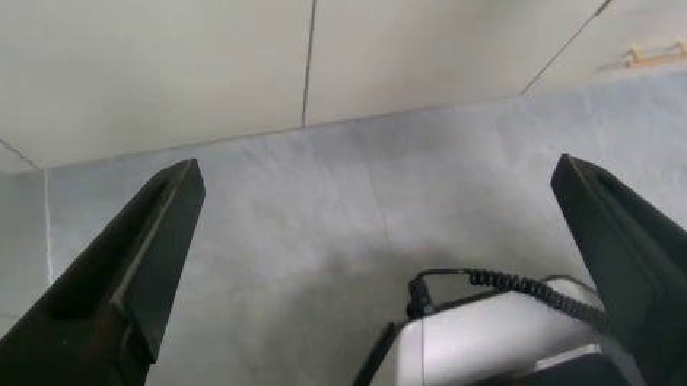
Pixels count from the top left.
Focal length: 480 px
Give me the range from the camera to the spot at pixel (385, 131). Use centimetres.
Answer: 87.5
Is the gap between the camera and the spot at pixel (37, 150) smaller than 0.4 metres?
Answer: No.
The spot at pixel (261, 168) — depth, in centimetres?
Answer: 82.0
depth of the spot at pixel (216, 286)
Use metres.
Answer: 0.750
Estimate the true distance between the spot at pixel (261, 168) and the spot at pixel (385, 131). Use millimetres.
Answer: 235
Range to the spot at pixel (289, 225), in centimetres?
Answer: 79.9
